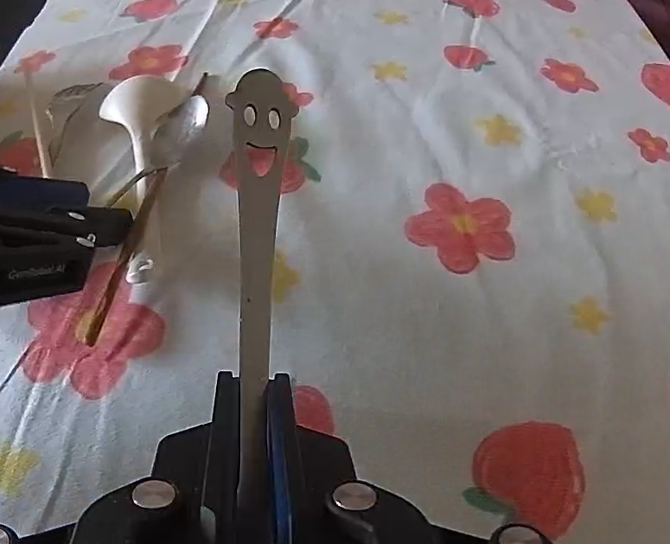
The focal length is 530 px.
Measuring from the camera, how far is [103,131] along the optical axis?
0.976 feet

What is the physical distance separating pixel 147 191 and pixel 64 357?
0.323 ft

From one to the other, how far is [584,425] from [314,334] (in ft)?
0.403

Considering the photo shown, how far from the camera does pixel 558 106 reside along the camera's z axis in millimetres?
326

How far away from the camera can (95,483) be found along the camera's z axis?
0.178 m

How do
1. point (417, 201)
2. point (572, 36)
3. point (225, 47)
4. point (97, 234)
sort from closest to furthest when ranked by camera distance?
point (97, 234)
point (417, 201)
point (225, 47)
point (572, 36)

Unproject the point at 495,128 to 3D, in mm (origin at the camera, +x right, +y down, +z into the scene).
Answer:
(100, -86, 307)

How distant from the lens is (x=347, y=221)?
259 millimetres

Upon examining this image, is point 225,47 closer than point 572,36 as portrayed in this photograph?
Yes

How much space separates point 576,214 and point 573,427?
0.396ft

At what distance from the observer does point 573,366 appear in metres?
0.216

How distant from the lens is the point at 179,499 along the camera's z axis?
0.251 ft

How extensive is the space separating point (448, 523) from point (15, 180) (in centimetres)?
23.5

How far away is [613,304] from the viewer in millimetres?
235

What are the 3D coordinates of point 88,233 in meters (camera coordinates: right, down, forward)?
(-0.100, -0.015, 0.200)

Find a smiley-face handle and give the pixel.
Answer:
(260, 214)

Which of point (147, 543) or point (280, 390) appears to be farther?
point (280, 390)

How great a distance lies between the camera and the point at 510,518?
0.585 ft
